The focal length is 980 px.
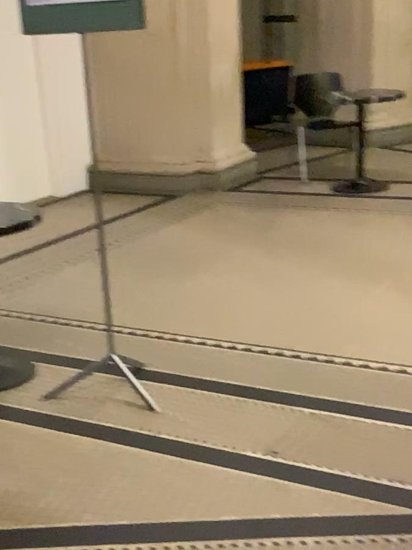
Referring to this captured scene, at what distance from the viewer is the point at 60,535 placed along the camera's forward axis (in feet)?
9.63

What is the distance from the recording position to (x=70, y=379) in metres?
4.16

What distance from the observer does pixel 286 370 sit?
13.7 ft

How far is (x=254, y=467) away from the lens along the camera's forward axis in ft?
10.9

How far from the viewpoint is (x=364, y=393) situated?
3.87 metres

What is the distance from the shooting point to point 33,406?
12.8 feet

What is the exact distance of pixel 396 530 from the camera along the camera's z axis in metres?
2.84
